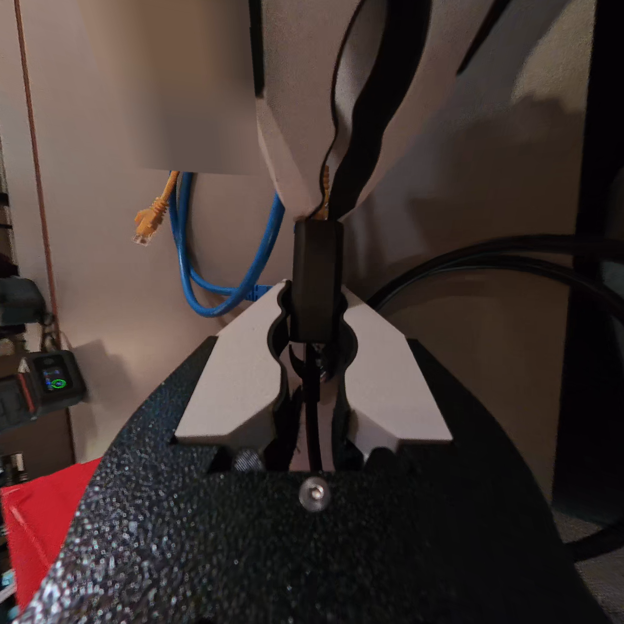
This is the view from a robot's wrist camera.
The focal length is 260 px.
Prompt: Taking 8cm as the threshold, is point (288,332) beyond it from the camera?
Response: yes

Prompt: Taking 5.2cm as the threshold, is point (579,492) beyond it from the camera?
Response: yes

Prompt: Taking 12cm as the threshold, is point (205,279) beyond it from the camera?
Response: yes

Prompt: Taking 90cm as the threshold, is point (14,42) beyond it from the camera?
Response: no

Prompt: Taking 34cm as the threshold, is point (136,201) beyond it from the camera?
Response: no

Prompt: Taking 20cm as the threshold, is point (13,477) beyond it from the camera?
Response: yes

